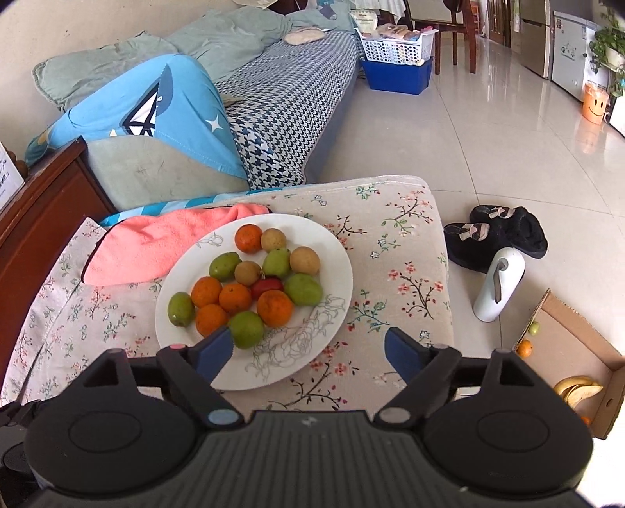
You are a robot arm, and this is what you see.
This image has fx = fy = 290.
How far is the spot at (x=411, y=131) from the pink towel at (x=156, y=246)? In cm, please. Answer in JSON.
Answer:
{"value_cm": 113.7}
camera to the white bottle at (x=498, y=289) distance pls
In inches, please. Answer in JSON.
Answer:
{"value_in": 17.5}
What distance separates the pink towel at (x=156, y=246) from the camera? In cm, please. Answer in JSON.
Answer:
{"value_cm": 34.5}
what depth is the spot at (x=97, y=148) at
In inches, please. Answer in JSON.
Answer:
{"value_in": 16.2}
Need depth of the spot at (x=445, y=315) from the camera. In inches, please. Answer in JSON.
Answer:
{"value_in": 9.5}
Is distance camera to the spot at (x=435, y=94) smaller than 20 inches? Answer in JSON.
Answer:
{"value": false}
